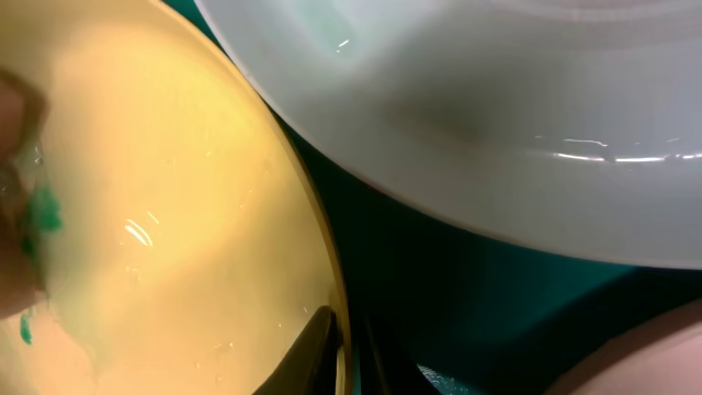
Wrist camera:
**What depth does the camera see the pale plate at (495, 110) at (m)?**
0.081 m

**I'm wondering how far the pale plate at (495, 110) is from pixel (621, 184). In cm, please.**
3.0 cm

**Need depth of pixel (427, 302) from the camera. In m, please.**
0.096 m

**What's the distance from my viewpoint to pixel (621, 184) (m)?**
0.072 m

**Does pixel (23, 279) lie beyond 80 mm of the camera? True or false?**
true

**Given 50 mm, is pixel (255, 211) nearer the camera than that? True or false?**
false

